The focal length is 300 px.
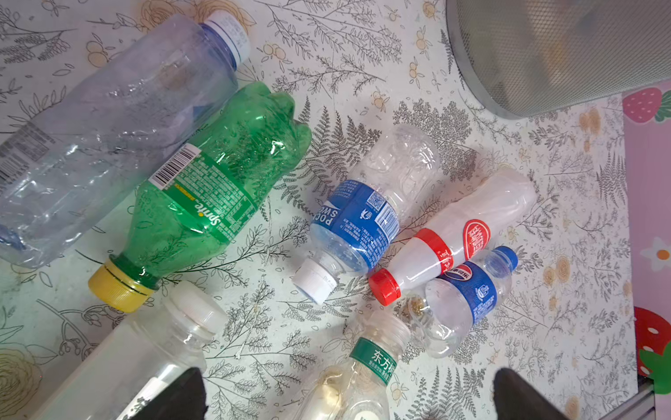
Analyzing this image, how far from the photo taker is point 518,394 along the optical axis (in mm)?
77

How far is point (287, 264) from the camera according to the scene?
262 millimetres

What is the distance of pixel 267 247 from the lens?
0.26 meters

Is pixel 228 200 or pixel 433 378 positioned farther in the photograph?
pixel 433 378

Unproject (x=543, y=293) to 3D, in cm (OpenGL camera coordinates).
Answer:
(30.7, -11.6, -41.9)

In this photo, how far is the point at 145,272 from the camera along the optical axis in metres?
0.18

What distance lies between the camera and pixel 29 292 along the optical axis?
7.61 inches

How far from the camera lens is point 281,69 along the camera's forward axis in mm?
268

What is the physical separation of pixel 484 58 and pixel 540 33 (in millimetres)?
58

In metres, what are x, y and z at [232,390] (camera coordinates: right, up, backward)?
(-0.080, -0.134, -0.238)

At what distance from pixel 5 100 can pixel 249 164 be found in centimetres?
15.0

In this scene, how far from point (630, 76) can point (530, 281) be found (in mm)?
255

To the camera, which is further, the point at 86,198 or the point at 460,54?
the point at 460,54

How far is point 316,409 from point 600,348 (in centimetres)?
54.0

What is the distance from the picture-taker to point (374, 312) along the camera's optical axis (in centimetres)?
28.3

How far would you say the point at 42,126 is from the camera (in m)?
0.16

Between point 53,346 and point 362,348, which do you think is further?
point 362,348

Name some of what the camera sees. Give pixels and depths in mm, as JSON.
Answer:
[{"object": "green Sprite bottle", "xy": [215, 184], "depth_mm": 183}]
